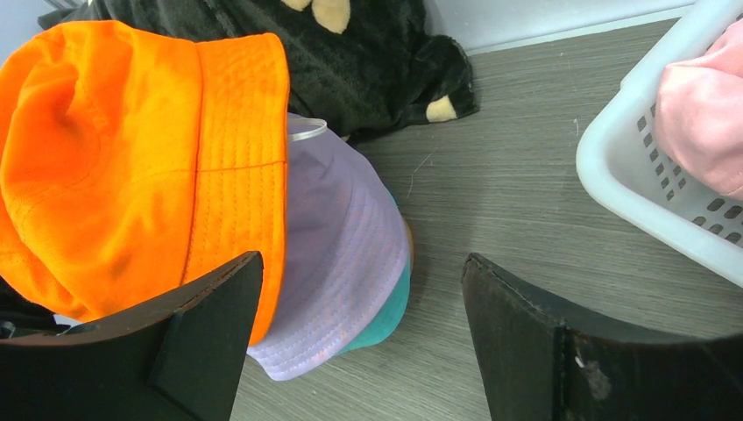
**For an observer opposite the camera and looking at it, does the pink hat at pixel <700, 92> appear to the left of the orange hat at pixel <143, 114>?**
yes

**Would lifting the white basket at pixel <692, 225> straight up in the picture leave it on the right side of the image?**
yes

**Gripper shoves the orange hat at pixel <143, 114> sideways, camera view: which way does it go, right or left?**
left

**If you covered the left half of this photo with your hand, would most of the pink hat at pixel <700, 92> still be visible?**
yes

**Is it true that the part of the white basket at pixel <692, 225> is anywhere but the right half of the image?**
no

